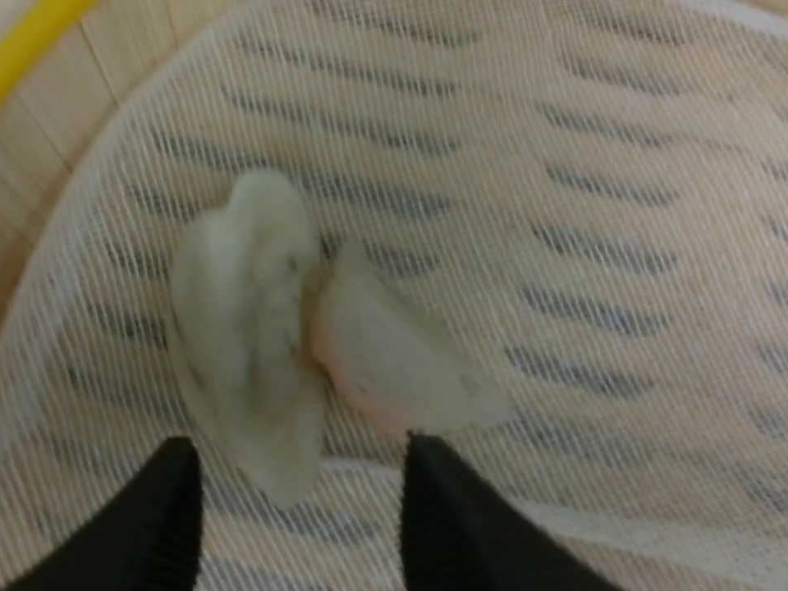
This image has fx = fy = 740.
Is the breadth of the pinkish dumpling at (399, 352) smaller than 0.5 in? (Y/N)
N
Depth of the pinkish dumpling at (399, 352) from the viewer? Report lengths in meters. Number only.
0.144
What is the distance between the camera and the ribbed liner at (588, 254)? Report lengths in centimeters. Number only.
15.5
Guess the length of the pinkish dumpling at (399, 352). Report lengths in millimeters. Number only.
38
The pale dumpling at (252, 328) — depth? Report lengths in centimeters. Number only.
14.4
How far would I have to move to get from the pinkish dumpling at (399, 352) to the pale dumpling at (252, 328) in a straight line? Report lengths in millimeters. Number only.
29
